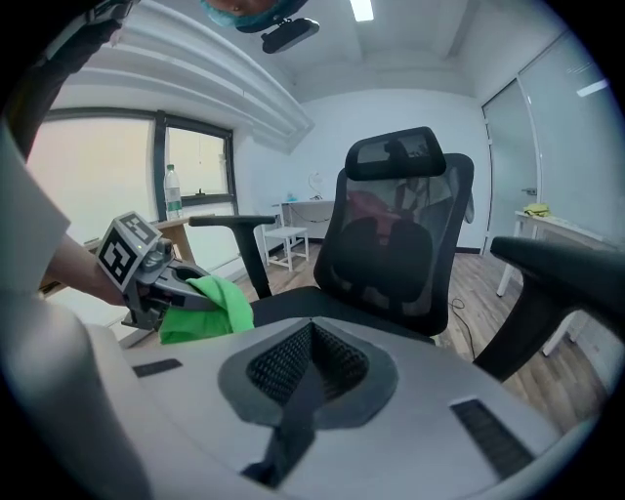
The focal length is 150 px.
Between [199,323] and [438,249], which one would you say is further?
[438,249]

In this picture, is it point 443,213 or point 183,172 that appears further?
point 183,172

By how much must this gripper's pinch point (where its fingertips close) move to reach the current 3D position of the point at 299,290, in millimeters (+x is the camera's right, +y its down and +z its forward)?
(-42, 97, 412)

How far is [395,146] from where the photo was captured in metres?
0.373

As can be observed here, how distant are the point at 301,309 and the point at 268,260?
154.2cm

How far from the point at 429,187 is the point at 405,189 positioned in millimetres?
70

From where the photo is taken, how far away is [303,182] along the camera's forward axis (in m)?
2.325

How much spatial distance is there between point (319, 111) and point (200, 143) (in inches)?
74.51

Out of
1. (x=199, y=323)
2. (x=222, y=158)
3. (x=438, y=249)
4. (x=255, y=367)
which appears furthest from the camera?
(x=222, y=158)

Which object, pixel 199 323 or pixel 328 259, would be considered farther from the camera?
pixel 328 259

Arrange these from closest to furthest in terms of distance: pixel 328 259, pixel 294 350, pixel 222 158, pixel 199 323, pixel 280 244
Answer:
1. pixel 294 350
2. pixel 199 323
3. pixel 328 259
4. pixel 222 158
5. pixel 280 244

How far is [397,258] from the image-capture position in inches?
15.07

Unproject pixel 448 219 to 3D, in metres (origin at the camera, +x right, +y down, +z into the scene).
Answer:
(0.349, -0.076, 0.297)

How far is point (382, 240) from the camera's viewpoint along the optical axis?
42.4 centimetres

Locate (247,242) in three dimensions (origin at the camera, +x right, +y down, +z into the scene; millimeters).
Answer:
(-193, -19, 415)

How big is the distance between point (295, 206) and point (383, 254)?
2027 mm

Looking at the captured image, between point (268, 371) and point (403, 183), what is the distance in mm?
527

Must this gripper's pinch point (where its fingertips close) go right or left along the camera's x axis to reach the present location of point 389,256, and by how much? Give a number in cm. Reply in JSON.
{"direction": "right", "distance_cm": 22.9}

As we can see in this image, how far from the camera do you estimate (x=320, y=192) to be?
229.3 centimetres

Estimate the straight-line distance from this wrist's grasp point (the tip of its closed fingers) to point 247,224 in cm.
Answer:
35.8

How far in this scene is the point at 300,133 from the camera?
6.938 ft

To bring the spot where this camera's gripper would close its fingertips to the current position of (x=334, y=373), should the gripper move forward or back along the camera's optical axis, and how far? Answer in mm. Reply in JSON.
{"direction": "back", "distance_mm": 28}

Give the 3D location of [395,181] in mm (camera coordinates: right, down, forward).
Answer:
(264, -218, 416)

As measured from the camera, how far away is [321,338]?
9.1cm

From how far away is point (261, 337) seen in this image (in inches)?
2.85

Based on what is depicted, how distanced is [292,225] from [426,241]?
7.053 feet

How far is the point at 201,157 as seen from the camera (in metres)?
1.317
